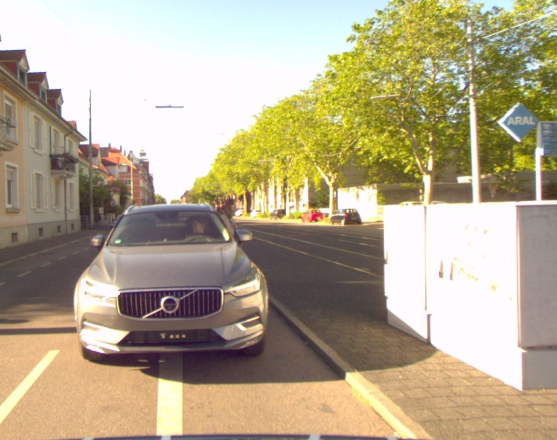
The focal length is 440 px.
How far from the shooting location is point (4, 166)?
16.7m

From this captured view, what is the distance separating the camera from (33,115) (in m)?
20.7

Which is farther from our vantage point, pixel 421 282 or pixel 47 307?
pixel 47 307

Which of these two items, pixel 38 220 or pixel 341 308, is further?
pixel 38 220

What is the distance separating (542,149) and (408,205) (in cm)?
1285

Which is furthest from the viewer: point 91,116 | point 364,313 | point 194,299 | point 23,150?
point 91,116

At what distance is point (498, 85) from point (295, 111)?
1635cm

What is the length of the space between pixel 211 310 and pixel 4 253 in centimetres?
1557

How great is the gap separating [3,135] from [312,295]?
13.4 m

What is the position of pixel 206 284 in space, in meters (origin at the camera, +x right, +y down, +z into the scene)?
(-0.70, 0.59, 3.98)

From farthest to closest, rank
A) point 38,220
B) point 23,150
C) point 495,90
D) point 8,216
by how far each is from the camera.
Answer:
point 495,90 → point 38,220 → point 23,150 → point 8,216

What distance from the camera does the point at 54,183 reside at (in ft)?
80.2

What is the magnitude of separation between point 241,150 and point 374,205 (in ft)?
121

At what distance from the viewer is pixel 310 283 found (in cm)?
940

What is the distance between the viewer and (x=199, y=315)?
12.7 ft

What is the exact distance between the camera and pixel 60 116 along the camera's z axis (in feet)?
78.1

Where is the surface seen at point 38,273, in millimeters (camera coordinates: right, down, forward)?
(-6907, 1550, 11350)

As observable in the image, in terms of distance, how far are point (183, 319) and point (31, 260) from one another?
13525 mm

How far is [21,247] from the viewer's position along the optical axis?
18.0 metres

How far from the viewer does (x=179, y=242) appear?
7.04m

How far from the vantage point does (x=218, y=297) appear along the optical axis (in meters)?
3.91

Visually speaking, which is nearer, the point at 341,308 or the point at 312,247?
the point at 341,308

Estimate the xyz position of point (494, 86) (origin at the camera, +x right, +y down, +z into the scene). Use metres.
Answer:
(13.25, -8.77, 33.28)
